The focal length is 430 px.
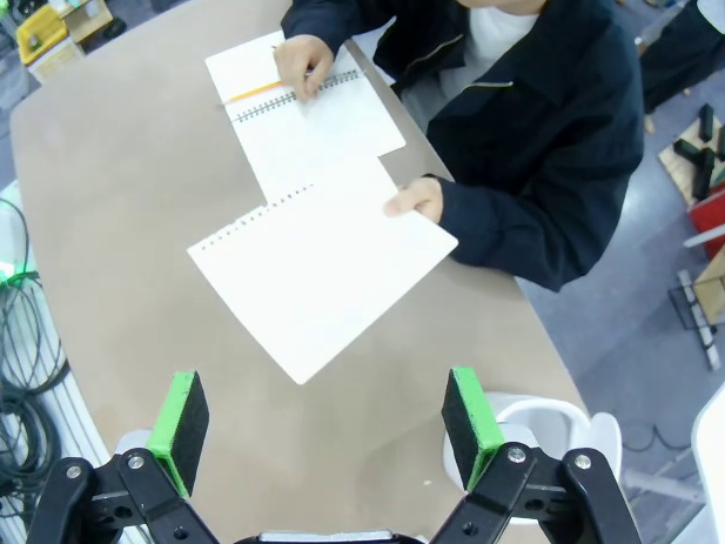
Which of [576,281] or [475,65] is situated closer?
[475,65]

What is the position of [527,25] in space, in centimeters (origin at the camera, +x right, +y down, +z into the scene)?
(20.9, -31.6, 45.3)

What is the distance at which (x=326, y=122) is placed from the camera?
0.577 meters

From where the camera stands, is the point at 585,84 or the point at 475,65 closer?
the point at 585,84

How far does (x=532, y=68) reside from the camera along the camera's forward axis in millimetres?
436

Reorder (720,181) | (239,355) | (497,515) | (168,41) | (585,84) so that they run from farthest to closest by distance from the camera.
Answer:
(720,181) > (168,41) > (239,355) > (585,84) > (497,515)

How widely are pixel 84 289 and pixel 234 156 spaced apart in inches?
11.15

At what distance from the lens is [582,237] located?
0.484m

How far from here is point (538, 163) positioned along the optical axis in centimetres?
50.8

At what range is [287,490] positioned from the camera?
476 mm

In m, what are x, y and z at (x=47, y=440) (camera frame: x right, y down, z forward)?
(-0.562, 0.296, 0.569)

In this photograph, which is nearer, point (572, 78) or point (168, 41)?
point (572, 78)

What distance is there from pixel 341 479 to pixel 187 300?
298 millimetres

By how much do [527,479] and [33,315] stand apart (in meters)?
0.839

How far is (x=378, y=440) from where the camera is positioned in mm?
498

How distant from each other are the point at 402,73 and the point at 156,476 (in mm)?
739

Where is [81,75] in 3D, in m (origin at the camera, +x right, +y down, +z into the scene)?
(-0.488, -0.344, 0.572)

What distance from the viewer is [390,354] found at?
0.520 meters

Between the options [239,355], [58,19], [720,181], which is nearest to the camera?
[239,355]

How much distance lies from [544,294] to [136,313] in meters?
1.377

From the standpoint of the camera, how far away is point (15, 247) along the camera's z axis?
0.618 metres

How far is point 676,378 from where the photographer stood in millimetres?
1462

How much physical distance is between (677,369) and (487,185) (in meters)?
1.573
